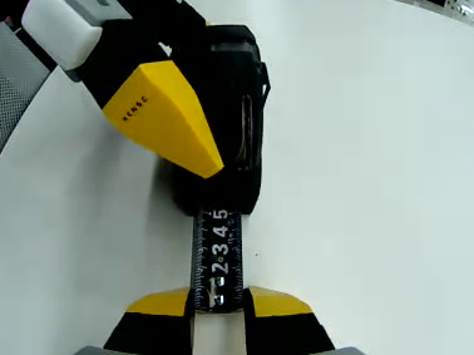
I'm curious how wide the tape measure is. Looks like 0.023 metres.
